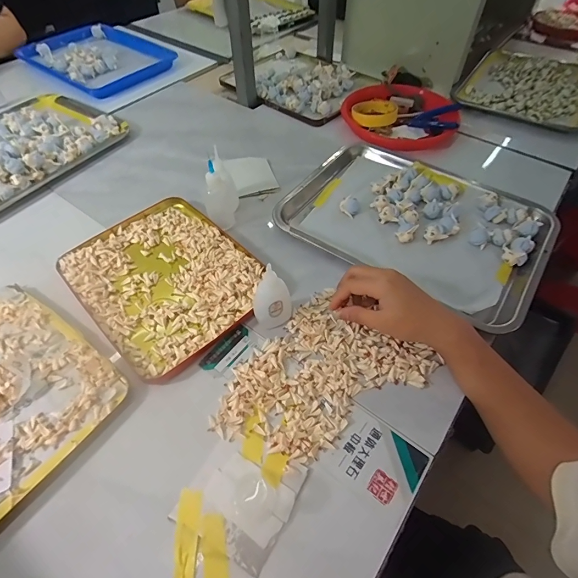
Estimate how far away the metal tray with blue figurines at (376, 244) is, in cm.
52.4
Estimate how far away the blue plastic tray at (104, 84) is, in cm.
86.1
